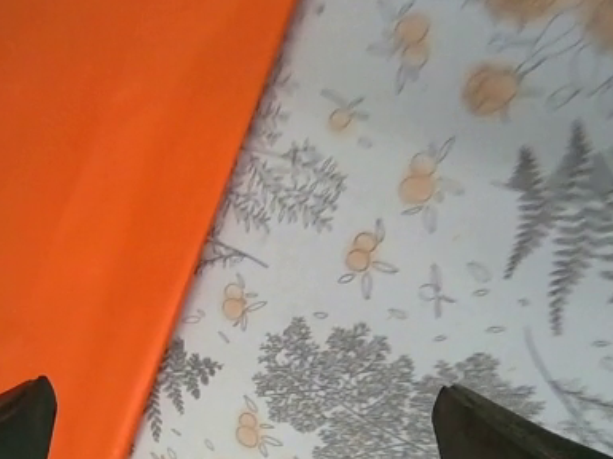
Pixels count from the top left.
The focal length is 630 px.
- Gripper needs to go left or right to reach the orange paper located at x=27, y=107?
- left
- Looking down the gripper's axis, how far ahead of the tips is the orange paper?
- 199 mm
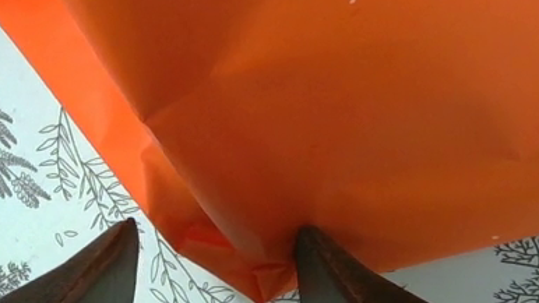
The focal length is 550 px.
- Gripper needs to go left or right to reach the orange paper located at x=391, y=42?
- right
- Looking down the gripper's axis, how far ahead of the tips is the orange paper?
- 6 mm
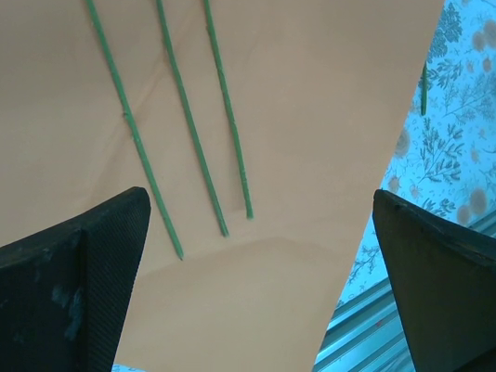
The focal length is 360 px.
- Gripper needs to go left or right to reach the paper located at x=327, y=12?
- right
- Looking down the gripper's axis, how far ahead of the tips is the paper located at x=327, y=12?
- 306 mm
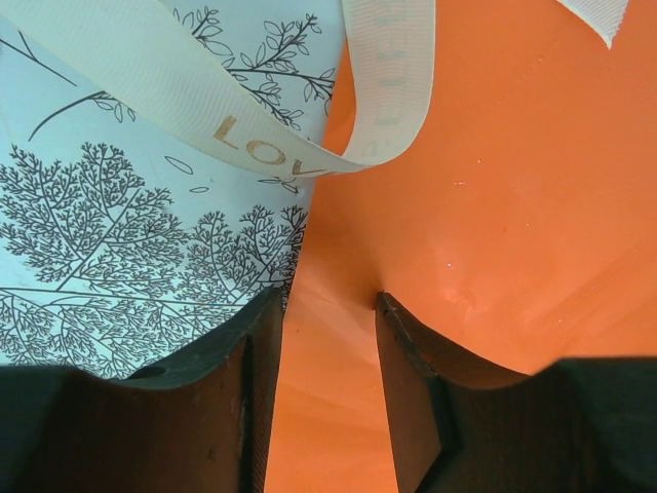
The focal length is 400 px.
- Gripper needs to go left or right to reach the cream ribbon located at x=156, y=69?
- left
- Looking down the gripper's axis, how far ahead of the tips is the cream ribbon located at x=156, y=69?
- 21 mm
